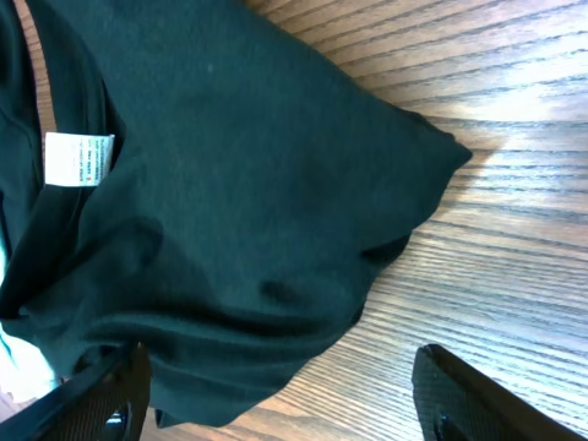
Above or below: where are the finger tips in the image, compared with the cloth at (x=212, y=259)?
Below.
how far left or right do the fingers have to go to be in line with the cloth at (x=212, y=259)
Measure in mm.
Left: 26 millimeters.
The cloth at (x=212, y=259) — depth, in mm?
152 millimeters.
